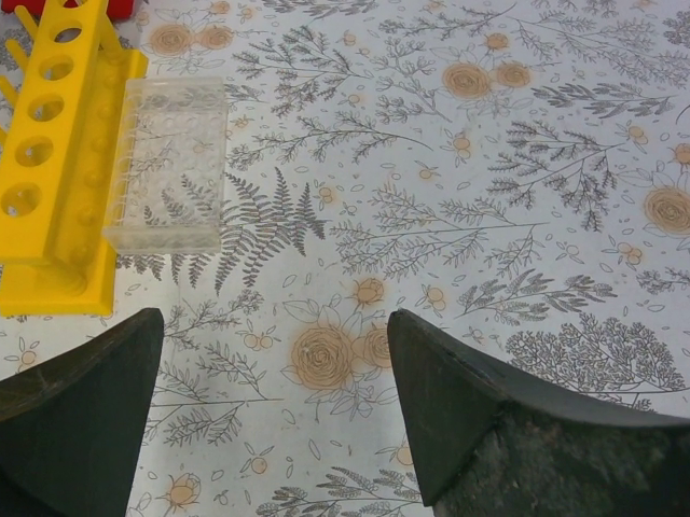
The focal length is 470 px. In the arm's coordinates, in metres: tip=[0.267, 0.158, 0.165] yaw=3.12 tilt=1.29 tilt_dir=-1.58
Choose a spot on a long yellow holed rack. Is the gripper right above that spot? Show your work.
Long yellow holed rack: at (36, 228)
Where the gripper would land: (290, 393)
Gap right in the image ~ -0.131 m
Gap up in the image ~ 0.072 m
Image right, in the arm's axes = (cos(yaw), sin(yaw)) = (cos(3.12), sin(3.12)) = (-1.000, 0.022)
Image up, in the arm's axes = (-sin(yaw), cos(yaw)) = (-0.022, -1.000)
Move = gap right * image right + gap up * image up = -0.131 * (-1.000, 0.022) + 0.072 * (-0.022, -1.000) = (0.129, -0.075) m
Target = tip + move = (0.267, 0.158) + (0.129, -0.075) = (0.396, 0.083) m
Length of the move = sqrt(0.129**2 + (-0.075)**2) = 0.149 m
Lined up (within 0.02 m)? 0.149 >= 0.02, so no
